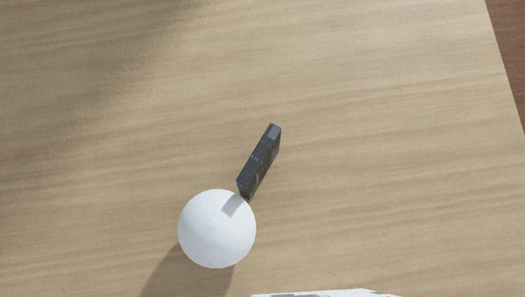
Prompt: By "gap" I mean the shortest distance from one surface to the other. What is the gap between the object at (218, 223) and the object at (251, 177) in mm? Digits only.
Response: 4

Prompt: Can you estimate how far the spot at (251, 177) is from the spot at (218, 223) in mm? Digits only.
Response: 44

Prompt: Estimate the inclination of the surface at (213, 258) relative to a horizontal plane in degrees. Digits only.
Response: 52

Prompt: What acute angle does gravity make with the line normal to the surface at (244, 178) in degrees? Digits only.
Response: 0

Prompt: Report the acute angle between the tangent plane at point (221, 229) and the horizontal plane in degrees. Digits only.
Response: 12

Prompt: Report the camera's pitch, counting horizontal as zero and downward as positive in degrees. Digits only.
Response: 75

